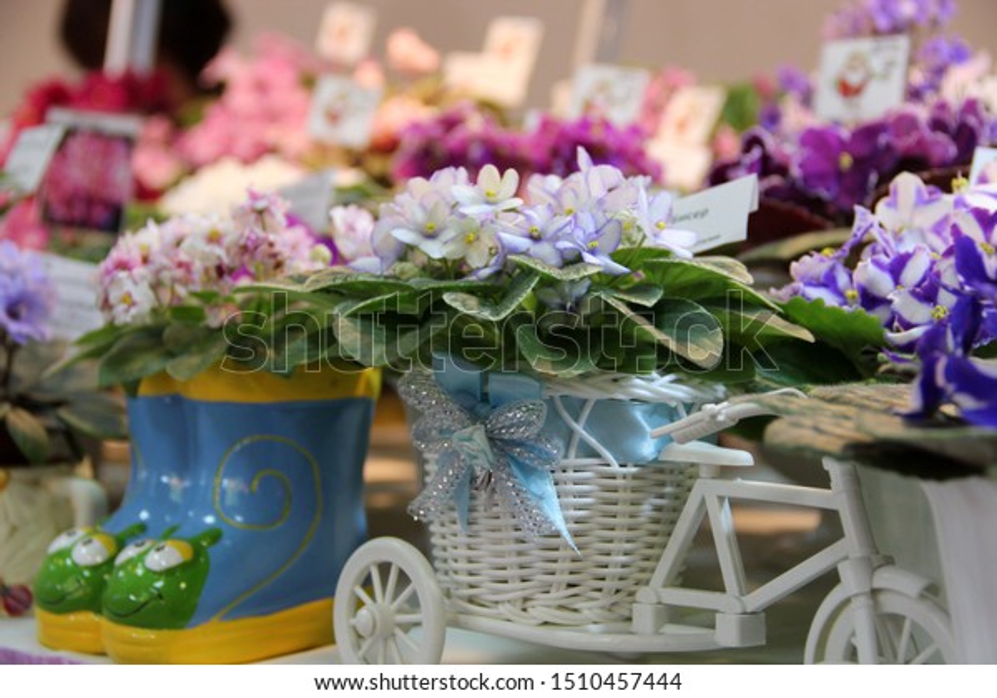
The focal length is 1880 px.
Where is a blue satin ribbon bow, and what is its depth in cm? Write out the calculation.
Location: (486, 446)
Endpoints: (424, 373), (572, 545)
Span in the image = √((572 - 424)² + (545 - 373)²) = 227 px
True span ≈ 10.1 cm
Distance = focal length × true span / span in the image = 1880 × 10.1 / 227 = 83.6 cm
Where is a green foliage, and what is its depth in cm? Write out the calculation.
Location: (567, 323)
Endpoints: (253, 288), (821, 328)
Span in the image = √((821 - 253)² + (328 - 288)²) = 569 px
True span ≈ 25.1 cm
Distance = focal length × true span / span in the image = 1880 × 25.1 / 569 = 82.9 cm
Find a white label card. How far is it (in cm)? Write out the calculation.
Location: (861, 78)
Endpoints: (815, 108), (909, 45)
Span in the image = √((909 - 815)² + (108 - 45)²) = 113 px
True span ≈ 7.1 cm
Distance = focal length × true span / span in the image = 1880 × 7.1 / 113 = 118.1 cm
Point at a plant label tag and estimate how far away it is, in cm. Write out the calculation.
Location: (90, 172)
Endpoints: (77, 233), (102, 113)
Span in the image = √((102 - 77)² + (233 - 113)²) = 123 px
True span ≈ 8.1 cm
Distance = focal length × true span / span in the image = 1880 × 8.1 / 123 = 123.8 cm
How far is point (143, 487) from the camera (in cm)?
97.3
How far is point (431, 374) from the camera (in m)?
0.85
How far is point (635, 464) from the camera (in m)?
0.84
